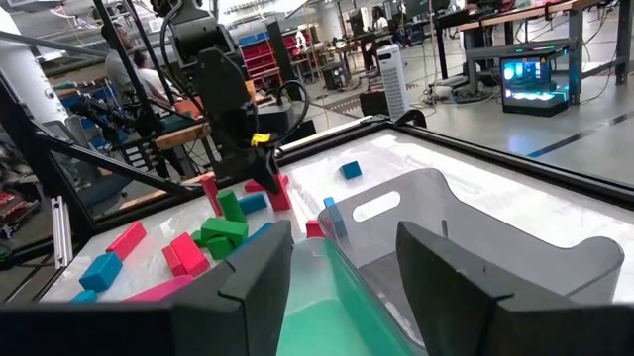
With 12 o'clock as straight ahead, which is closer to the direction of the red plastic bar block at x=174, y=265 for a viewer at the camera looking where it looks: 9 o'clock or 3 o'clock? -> 9 o'clock
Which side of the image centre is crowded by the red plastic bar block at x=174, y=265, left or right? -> left
